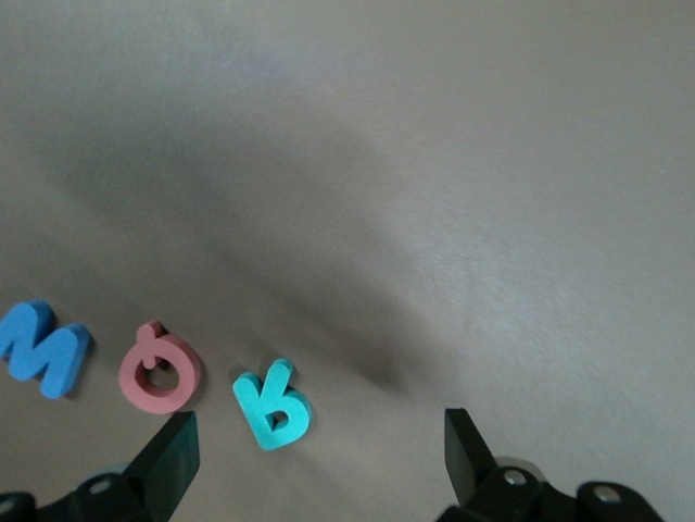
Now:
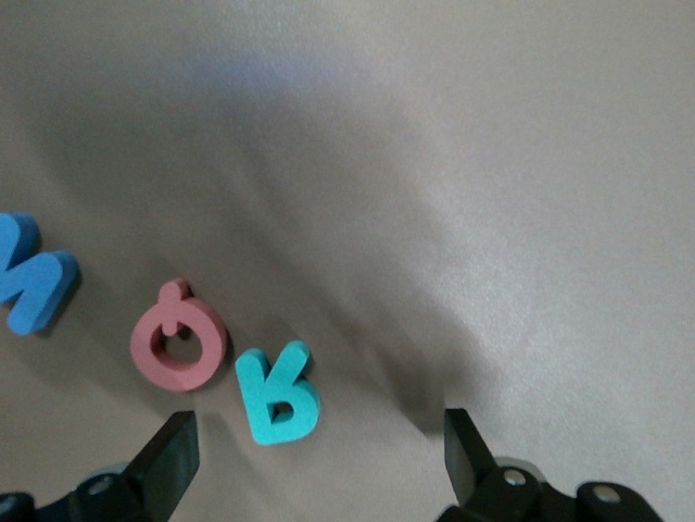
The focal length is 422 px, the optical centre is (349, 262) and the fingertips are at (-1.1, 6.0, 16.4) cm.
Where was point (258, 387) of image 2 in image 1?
[255, 403]
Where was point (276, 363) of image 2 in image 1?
[266, 380]
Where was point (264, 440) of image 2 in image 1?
[268, 446]
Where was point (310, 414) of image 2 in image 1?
[302, 417]
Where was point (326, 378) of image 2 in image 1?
[310, 384]
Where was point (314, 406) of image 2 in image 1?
[304, 409]
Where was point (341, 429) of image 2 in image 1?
[332, 424]
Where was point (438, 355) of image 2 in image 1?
[399, 346]
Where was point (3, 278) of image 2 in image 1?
[31, 355]
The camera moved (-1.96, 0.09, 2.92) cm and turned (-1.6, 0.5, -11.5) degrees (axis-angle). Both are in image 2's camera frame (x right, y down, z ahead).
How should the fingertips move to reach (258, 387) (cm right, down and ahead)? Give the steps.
Same point in image 1: (255, 403)
Lens distortion: small
Corrected for the turn = (255, 403) rotated by (1.6, -0.5, 11.5) degrees = (227, 369)
Shift in x = 227 - 258 = -31 px
Pixels from centre = 227 - 349 = -122 px
Depth = (focal length × move right - pixels from centre × move ahead) / shift = (422 × (-1.96) - (-122) × 2.92) / (-31) = (-827.12 - (-356.24)) / (-31) = -470.88 / (-31) = 15.2 cm
Right of the camera = (x - centre x) × depth / focal length = (258 - 349) × 15.2 / 422 = -3.3 cm
Down from the camera = (y - centre y) × depth / focal length = (387 - 262) × 15.2 / 422 = 4.5 cm
Offset = (right, down, depth) - fingertips = (-3.3, 4.5, 15.2) - (-1.1, 6.0, 16.4) = (-2.2, -1.5, -1.2) cm
Would the fingertips close on that exact spot? maybe
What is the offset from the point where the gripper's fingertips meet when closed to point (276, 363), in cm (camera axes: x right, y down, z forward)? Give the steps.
Same point in image 1: (266, 380)
Lens distortion: small
Corrected for the turn = (266, 380) rotated by (1.6, -0.5, 11.5) degrees = (242, 349)
Shift in x = 242 - 276 = -34 px
Pixels from centre = 242 - 349 = -107 px
Depth = (focal length × move right - pixels from centre × move ahead) / shift = (422 × (-1.96) - (-107) × 2.92) / (-34) = (-827.12 - (-312.44)) / (-34) = -514.68 / (-34) = 15.1 cm
Right of the camera = (x - centre x) × depth / focal length = (276 - 349) × 15.1 / 422 = -2.6 cm
Down from the camera = (y - centre y) × depth / focal length = (363 - 262) × 15.1 / 422 = 3.6 cm
Offset = (right, down, depth) - fingertips = (-2.6, 3.6, 15.1) - (-1.1, 6.0, 16.4) = (-1.5, -2.4, -1.3) cm
Would the fingertips close on that exact spot? no
